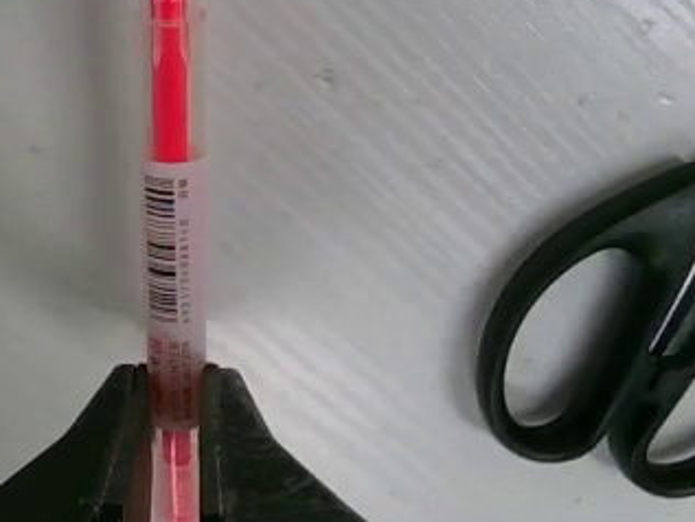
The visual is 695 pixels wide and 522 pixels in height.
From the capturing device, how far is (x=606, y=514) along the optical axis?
0.194 metres

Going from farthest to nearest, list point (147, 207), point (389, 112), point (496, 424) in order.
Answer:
point (496, 424) → point (389, 112) → point (147, 207)

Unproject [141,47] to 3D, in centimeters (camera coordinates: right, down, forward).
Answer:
(-3.4, -3.5, 13.8)

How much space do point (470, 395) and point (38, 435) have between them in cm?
8.7

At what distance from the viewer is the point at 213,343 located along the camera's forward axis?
16.2 cm

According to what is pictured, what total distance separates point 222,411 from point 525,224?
7.5 cm

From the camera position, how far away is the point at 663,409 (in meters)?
0.174

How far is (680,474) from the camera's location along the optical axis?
18.6cm

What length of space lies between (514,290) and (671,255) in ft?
0.092

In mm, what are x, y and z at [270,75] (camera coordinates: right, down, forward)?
(-13, -31, 144)

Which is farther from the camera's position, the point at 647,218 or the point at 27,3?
the point at 647,218

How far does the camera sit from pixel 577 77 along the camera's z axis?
0.152 meters

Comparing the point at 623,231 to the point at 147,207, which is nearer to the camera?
the point at 147,207

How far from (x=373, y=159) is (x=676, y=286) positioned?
0.060m

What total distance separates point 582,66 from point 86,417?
0.100 m

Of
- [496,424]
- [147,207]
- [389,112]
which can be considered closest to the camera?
[147,207]

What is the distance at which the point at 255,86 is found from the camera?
0.144 metres

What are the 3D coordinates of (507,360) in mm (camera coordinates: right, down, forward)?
(31, 20, 173)

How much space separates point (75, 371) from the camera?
0.527ft

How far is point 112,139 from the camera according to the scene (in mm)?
143

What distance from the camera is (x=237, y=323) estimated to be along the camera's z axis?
0.529 ft

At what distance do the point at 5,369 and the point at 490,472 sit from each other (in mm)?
102

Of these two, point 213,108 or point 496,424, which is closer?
point 213,108
